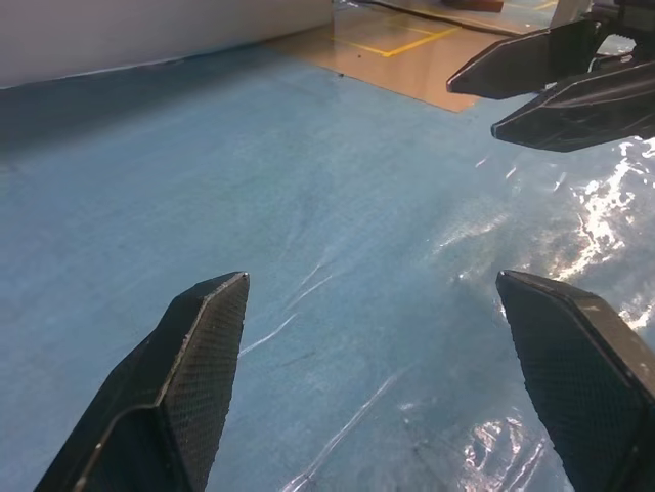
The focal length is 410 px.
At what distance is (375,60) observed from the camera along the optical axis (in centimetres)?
54.1

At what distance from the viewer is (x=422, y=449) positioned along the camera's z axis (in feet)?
0.524

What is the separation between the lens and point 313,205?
0.280 m

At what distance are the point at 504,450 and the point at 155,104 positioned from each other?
424 mm

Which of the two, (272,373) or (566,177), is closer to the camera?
(272,373)

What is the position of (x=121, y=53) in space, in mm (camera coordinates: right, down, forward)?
(-249, -234, 472)

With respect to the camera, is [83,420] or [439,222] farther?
[439,222]

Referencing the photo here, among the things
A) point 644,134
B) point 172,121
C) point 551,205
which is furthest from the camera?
point 172,121

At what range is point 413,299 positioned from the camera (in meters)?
0.218

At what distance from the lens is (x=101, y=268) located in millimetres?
229

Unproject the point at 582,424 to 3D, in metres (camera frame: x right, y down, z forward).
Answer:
(0.045, 0.031, 0.071)

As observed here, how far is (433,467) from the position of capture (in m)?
0.155

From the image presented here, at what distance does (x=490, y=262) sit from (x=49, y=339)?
0.242 meters

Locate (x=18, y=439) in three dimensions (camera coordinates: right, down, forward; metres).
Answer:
(-0.124, 0.076, 0.157)

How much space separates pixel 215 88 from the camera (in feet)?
1.462

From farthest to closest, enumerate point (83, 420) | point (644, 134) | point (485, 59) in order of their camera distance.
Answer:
point (485, 59) → point (644, 134) → point (83, 420)

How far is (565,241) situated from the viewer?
0.261 m

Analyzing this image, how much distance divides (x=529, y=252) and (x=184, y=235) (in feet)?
0.716

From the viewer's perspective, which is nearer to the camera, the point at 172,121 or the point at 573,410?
the point at 573,410

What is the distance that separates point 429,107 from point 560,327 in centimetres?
39.1

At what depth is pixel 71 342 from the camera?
0.626 feet

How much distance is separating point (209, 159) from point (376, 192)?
5.49 inches

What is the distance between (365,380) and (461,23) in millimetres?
774
